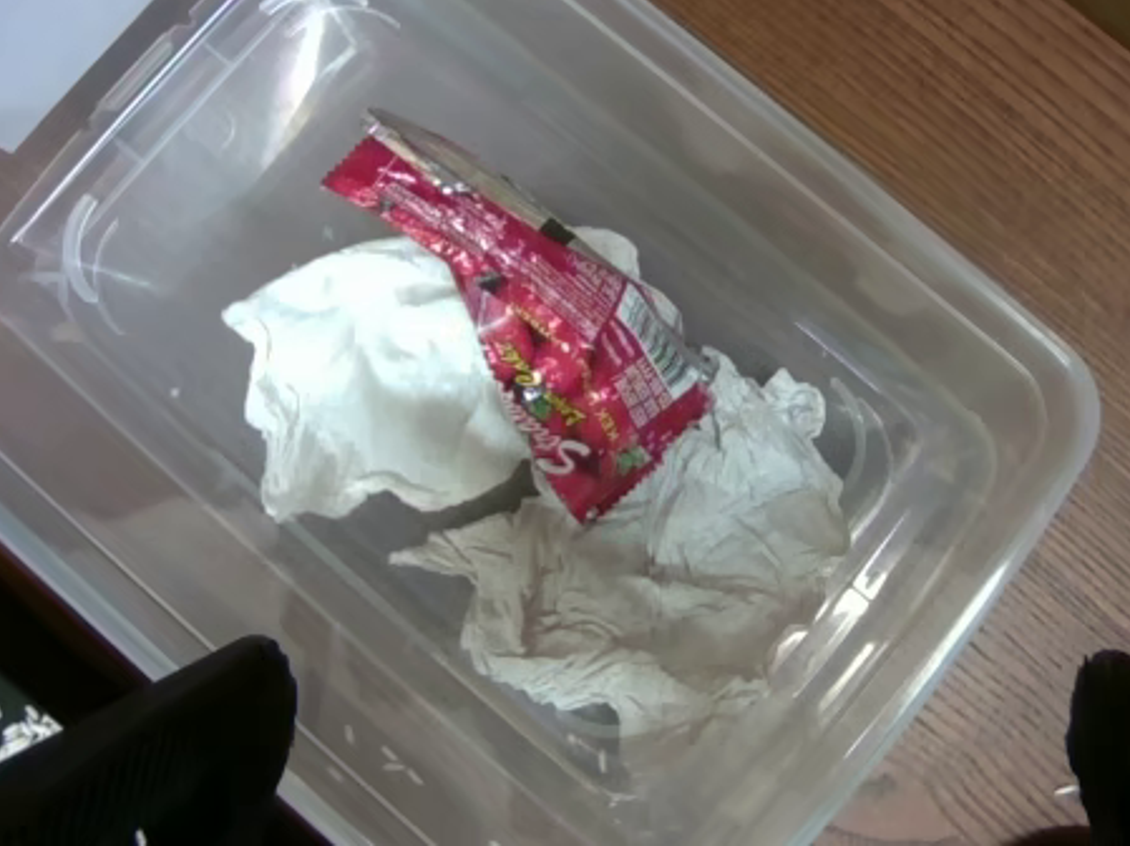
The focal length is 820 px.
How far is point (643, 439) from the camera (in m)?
0.239
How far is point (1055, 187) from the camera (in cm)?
29.5
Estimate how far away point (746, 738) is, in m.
0.273
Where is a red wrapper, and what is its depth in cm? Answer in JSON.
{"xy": [595, 368], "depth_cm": 24.9}
